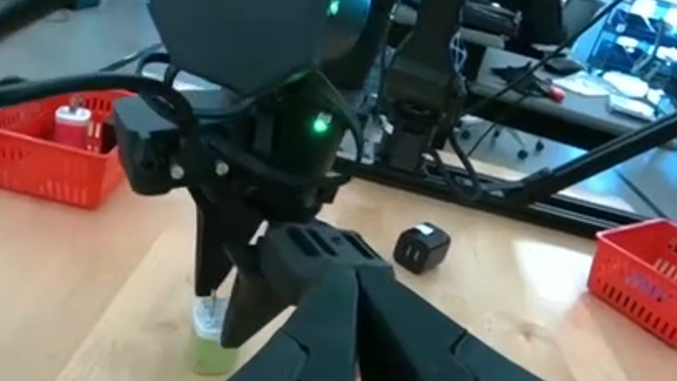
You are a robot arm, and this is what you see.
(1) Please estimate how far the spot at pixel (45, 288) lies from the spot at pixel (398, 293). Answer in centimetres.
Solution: approximately 31.5 centimetres
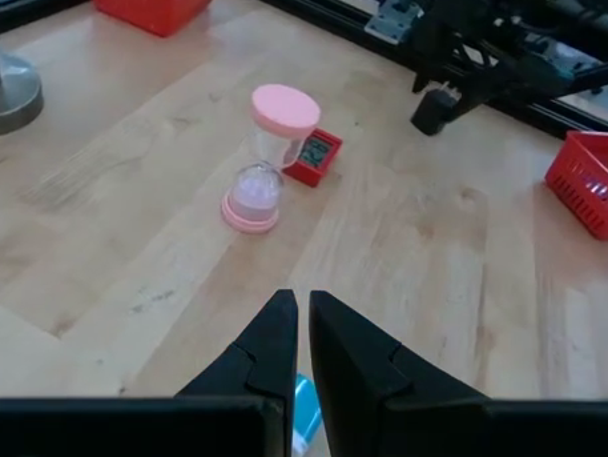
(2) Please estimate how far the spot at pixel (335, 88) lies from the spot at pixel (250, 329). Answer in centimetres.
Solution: approximately 46.1 centimetres
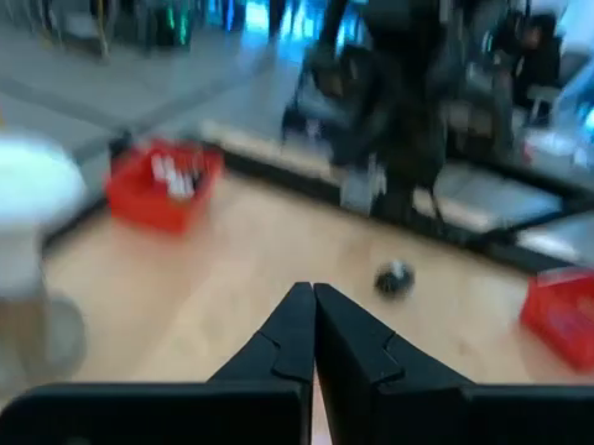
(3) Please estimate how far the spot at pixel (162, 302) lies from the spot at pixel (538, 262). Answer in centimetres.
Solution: approximately 57.6 centimetres
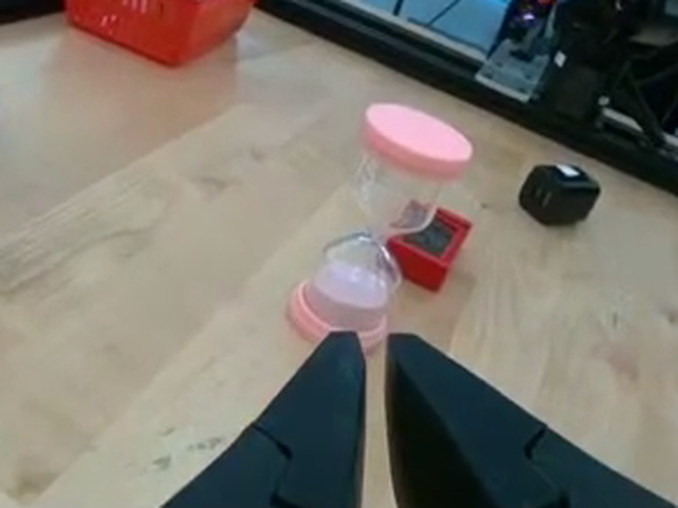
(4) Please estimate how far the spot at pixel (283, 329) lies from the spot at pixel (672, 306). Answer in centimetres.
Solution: approximately 26.7 centimetres
